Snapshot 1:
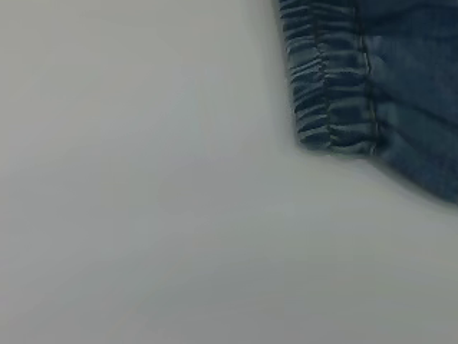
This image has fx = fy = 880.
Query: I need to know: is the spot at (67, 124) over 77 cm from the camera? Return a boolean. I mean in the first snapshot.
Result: False
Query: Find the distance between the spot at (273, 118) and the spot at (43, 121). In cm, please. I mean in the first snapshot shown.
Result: 10.9 cm
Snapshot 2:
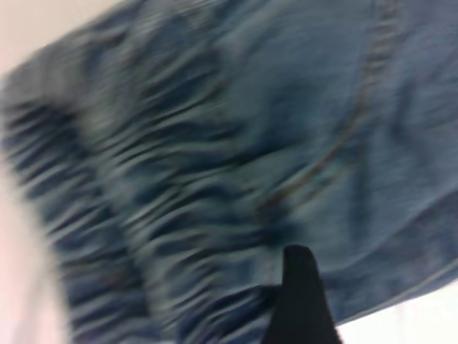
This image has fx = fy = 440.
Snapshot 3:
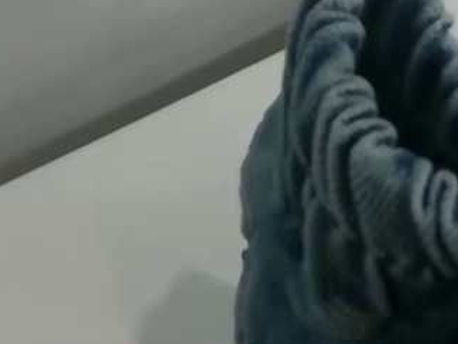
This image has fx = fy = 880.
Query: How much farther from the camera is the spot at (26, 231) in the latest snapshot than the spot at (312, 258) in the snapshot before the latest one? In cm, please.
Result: 31.6 cm
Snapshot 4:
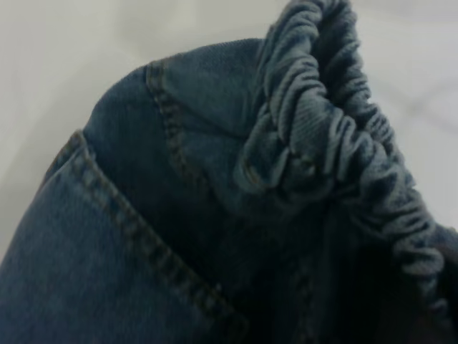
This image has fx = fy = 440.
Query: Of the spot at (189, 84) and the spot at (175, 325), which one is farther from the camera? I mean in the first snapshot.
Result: The spot at (189, 84)
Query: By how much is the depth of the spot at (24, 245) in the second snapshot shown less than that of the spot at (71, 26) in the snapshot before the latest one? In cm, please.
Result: 33.4 cm
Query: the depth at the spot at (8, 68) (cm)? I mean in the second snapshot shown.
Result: 17.2 cm
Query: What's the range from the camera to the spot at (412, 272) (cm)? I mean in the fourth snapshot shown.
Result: 10.6 cm
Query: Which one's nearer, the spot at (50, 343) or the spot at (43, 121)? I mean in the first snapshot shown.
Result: The spot at (50, 343)
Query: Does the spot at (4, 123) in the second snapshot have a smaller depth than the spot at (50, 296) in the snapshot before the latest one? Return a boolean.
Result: True
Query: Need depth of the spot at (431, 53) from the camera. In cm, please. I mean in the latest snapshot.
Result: 26.6 cm
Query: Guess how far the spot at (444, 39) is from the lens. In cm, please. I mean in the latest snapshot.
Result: 27.0 cm
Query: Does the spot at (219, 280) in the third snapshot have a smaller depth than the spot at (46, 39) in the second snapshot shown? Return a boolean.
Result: False
